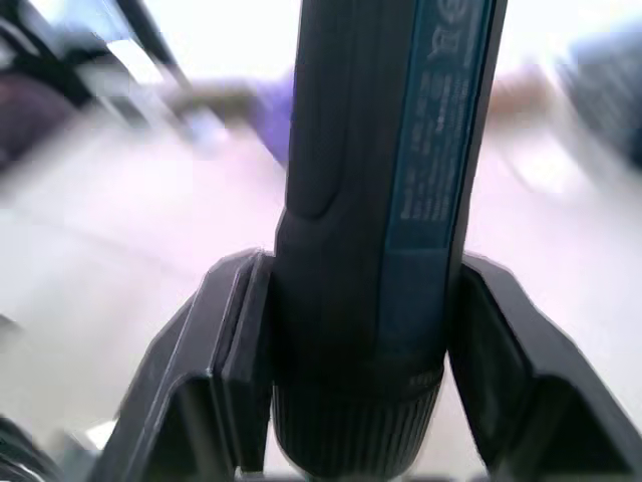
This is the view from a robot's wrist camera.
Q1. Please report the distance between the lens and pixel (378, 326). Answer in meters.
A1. Roughly 0.068 m from the viewpoint.

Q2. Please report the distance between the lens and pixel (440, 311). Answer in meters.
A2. Roughly 0.072 m from the viewpoint.

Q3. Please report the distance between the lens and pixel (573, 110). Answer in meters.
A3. Roughly 0.318 m from the viewpoint.

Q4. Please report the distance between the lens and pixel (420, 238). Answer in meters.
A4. Roughly 0.065 m from the viewpoint.

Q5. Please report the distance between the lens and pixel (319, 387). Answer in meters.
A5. Roughly 0.074 m from the viewpoint.

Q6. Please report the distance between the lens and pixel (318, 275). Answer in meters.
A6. Roughly 0.067 m from the viewpoint.

